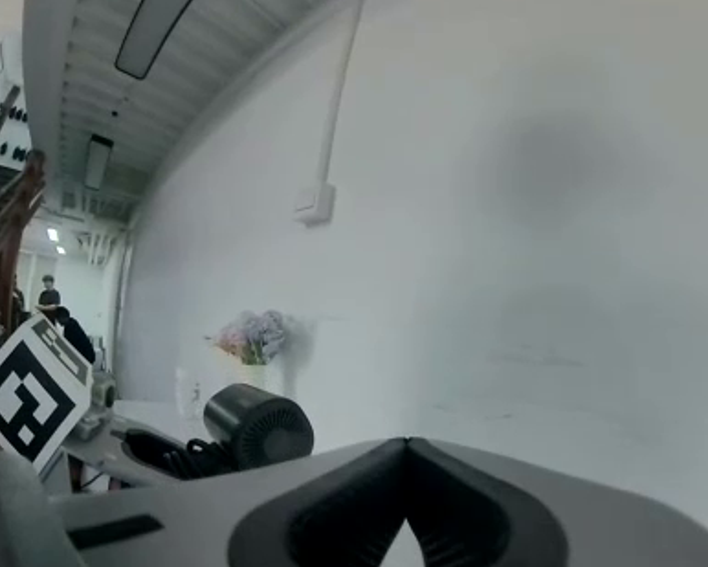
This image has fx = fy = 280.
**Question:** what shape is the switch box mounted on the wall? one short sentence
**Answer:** It's a roughly rectangular box.

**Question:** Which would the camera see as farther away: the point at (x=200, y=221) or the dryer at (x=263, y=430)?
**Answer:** The point at (x=200, y=221)

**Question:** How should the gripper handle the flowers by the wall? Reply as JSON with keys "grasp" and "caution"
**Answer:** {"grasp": "hold the container below the blooms and keep it upright", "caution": "don't squeeze or brush the petals"}

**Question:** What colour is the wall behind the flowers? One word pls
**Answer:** White

